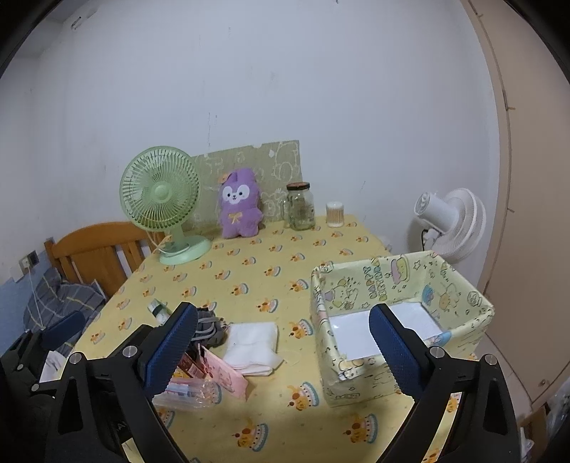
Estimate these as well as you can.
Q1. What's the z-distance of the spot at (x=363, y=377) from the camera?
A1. Estimated at 0.151 m.

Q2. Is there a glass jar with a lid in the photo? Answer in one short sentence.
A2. Yes, there is a glass jar with a lid.

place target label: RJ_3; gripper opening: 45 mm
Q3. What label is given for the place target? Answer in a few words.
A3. RJ_3

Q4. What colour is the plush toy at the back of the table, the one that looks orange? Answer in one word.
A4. Purple

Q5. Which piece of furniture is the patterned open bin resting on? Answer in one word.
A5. Table

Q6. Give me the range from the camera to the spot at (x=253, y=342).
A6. 0.271 m, roughly.

